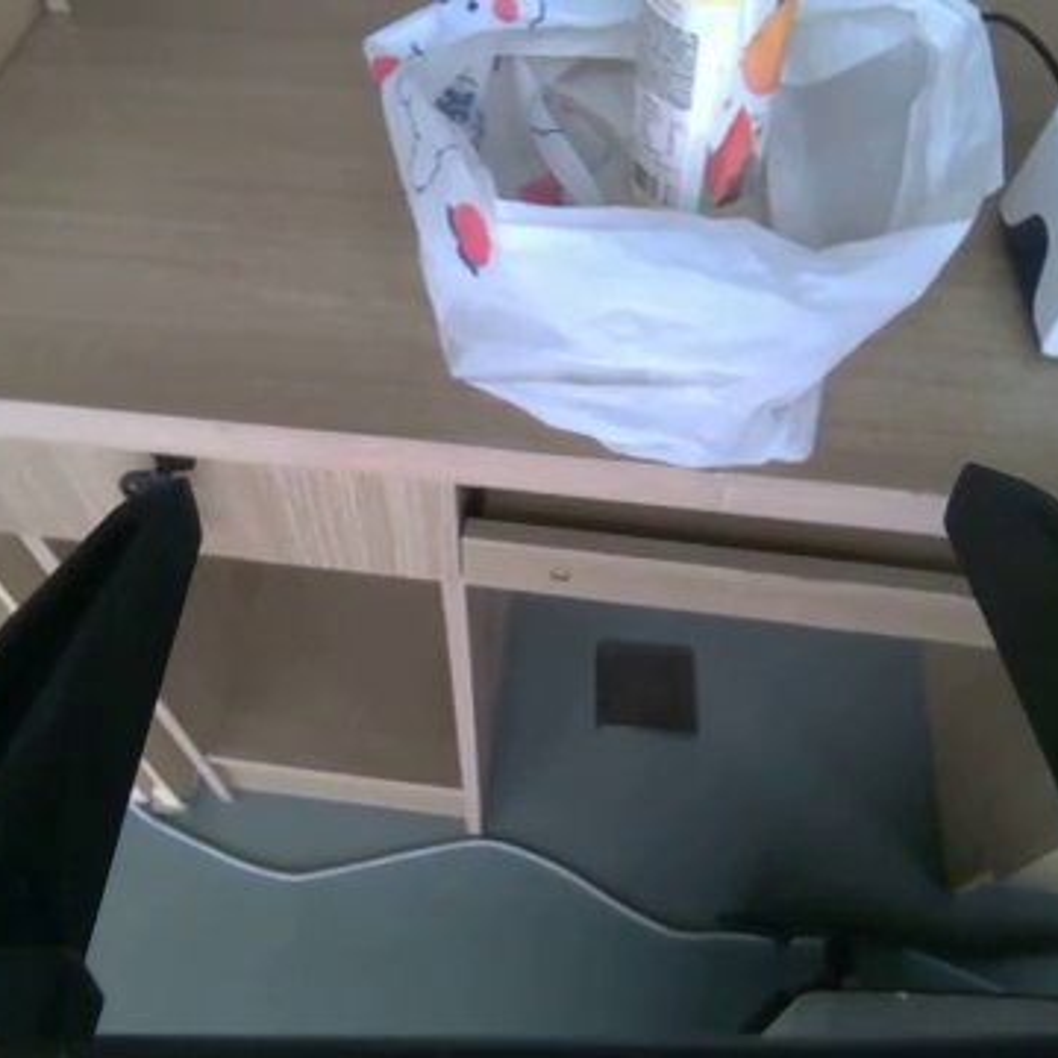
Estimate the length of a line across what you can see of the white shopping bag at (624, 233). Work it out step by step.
Real size ≈ 22.9 cm
Endpoints: (418, 233), (965, 233)
Apparent size = 965 - 418 = 547 px
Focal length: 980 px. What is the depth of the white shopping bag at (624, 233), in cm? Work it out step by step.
Distance from the camera = focal length · real size / apparent size = 980 · 22.9 / 547 = 41.0 cm
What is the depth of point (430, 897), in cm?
101.8
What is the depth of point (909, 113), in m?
0.482
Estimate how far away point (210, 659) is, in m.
0.960
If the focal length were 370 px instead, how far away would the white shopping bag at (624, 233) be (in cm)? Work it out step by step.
Distance from the camera = focal length · real size / apparent size = 370 · 22.9 / 547 = 15.5 cm
